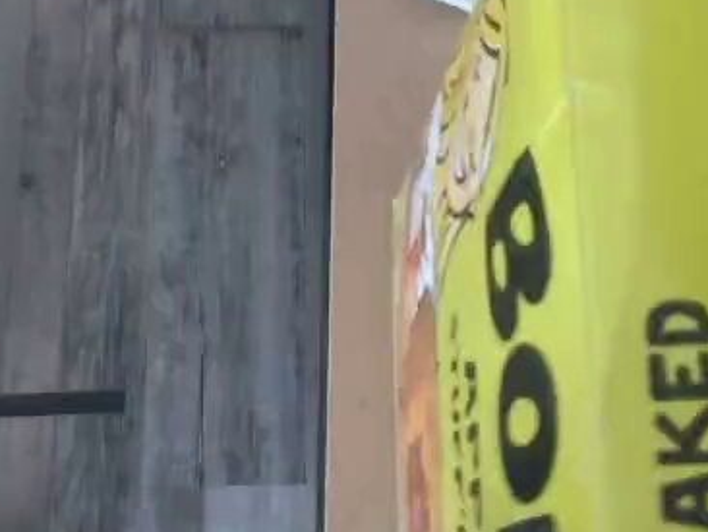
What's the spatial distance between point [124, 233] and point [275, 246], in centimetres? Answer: 13.3 centimetres
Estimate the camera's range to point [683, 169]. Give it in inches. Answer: 4.9 inches
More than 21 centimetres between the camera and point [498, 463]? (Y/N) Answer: N
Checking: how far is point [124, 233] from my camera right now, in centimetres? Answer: 103.2 centimetres
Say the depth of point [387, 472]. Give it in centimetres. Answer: 26.5 centimetres
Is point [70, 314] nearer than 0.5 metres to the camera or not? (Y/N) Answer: N
